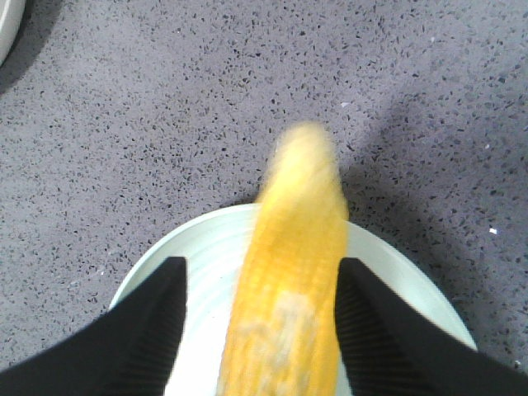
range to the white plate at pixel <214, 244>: 8.3 inches
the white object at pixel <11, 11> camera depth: 10.1 inches
